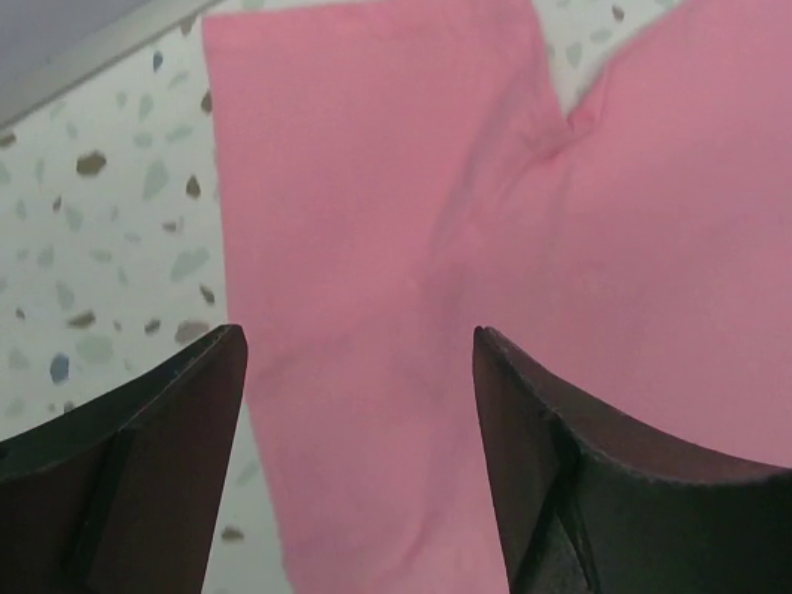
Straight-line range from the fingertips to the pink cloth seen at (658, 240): 206 mm.
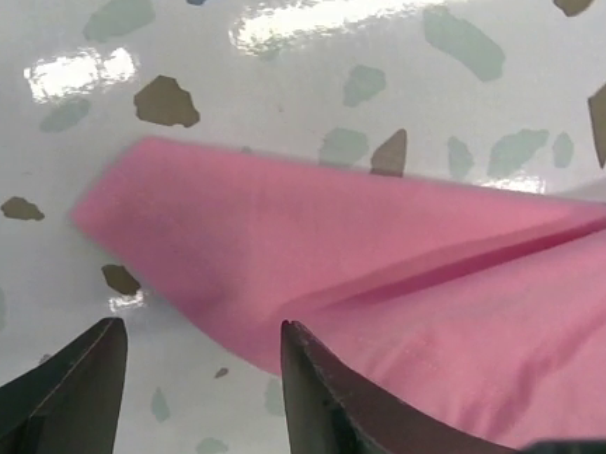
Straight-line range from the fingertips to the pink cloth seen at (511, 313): 118 mm.
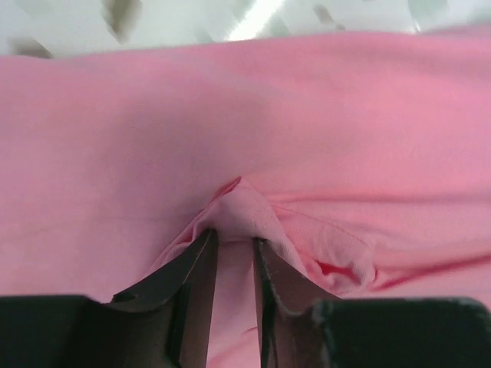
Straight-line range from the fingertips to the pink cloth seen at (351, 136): 74 mm.
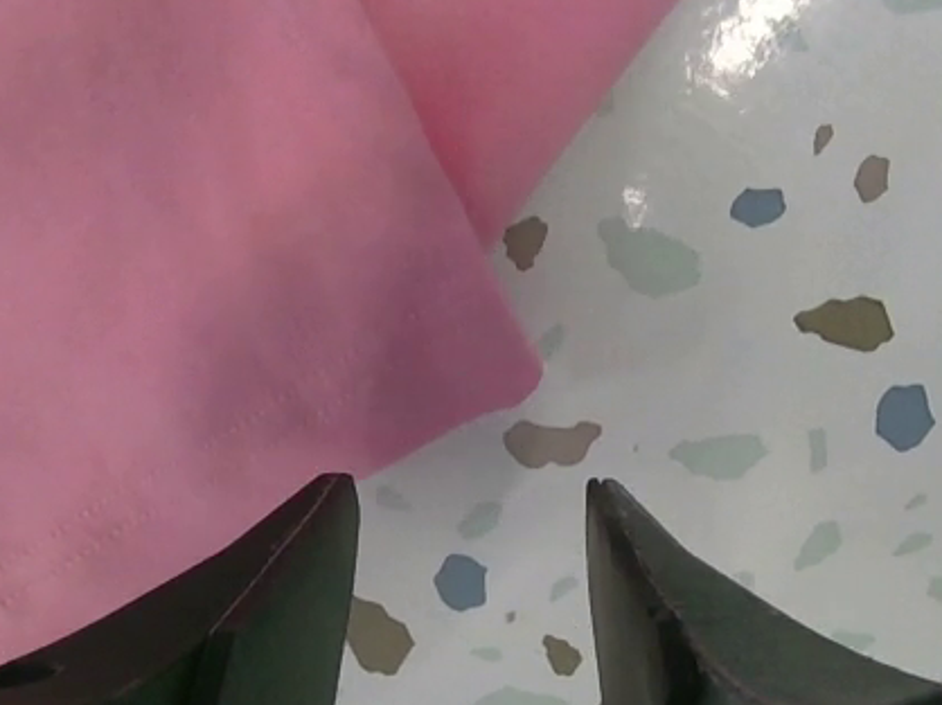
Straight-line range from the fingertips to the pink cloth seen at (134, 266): 74 mm.
